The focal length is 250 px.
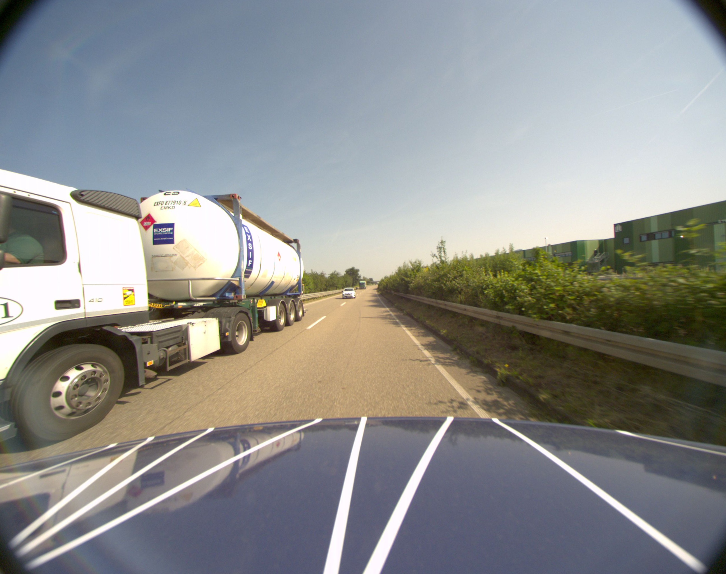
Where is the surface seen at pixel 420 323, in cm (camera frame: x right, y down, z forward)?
(216, 130, 977)

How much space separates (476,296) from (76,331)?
8.05 meters

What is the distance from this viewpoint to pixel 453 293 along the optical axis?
9.28 metres

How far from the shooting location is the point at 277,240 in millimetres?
11381

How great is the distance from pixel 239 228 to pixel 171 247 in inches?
60.1

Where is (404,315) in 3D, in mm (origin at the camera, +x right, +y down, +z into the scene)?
(2136, 1367, 13552)

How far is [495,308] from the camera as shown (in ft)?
18.6

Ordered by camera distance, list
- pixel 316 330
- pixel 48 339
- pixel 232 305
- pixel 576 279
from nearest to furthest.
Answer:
pixel 48 339 → pixel 576 279 → pixel 232 305 → pixel 316 330

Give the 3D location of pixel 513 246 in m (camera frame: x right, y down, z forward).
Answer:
(21.30, -6.21, 36.44)

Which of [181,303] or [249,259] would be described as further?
[249,259]

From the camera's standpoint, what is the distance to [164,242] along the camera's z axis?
5.69 metres

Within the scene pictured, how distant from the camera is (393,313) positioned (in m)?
15.0

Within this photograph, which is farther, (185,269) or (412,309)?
(412,309)

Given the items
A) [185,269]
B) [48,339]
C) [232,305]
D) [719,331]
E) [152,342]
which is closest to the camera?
[719,331]

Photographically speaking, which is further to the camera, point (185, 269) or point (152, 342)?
point (185, 269)

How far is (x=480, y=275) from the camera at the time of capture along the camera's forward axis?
372 inches

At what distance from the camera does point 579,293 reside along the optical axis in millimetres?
4453

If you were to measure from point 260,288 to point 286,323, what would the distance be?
2382 millimetres

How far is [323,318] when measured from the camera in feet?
44.7

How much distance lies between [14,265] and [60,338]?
873 millimetres

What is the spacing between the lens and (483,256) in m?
40.3

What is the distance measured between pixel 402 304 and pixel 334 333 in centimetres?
970

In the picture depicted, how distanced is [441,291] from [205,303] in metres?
8.90
